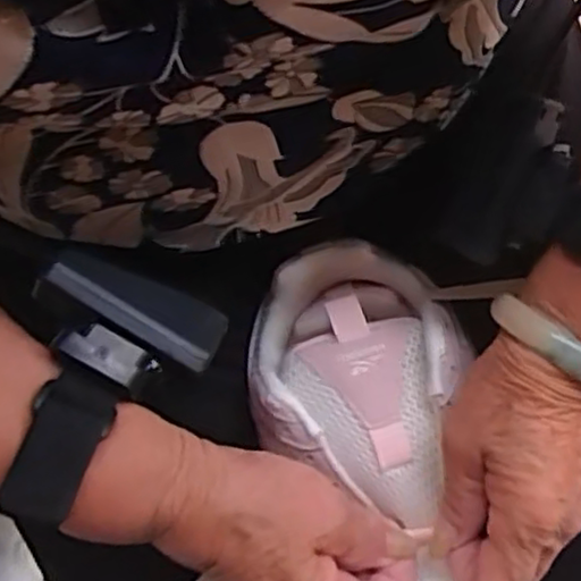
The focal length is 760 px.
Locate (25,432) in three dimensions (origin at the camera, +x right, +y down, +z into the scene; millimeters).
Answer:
(-89, 48, 284)

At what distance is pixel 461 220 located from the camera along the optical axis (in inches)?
12.54

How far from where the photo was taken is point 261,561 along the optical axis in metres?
0.295

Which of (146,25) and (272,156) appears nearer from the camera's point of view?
(146,25)

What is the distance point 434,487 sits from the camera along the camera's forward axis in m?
0.336

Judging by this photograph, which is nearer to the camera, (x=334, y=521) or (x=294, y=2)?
(x=294, y=2)

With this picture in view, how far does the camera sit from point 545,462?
0.285 meters

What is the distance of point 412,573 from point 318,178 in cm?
17.7

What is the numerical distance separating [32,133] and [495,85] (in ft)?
0.644

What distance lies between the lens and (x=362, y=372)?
13.52 inches

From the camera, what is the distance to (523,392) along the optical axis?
291 millimetres

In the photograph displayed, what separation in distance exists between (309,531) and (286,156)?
148 millimetres

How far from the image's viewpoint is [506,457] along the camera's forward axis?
28.7 cm

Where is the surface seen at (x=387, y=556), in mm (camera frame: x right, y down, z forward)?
(43, 114, 333)

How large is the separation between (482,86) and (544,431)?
0.160m

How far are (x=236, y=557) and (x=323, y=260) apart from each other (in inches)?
5.72

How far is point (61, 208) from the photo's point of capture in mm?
334

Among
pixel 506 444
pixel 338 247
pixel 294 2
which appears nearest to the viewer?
pixel 294 2

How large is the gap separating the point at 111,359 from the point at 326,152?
118 mm

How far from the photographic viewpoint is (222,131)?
0.299 meters

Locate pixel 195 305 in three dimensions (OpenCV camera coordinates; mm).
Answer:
(-37, 6, 320)

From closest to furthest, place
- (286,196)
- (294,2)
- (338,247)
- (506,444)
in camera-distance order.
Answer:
(294,2) < (506,444) < (286,196) < (338,247)

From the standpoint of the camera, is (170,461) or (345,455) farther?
(345,455)
